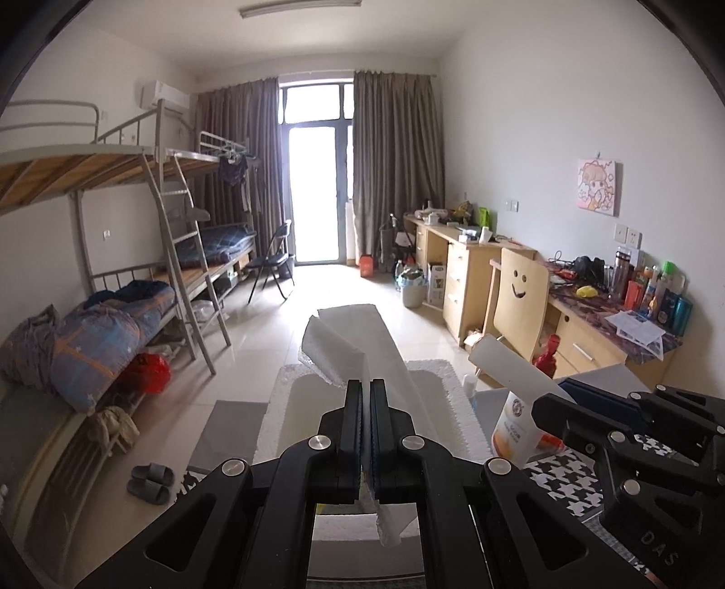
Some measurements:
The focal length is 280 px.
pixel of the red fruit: Not in view.
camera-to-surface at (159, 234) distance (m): 2.5
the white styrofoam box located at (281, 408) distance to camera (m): 0.2
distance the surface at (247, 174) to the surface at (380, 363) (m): 3.3
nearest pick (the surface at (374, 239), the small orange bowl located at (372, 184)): Can't see any small orange bowl.
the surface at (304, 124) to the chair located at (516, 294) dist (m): 3.4
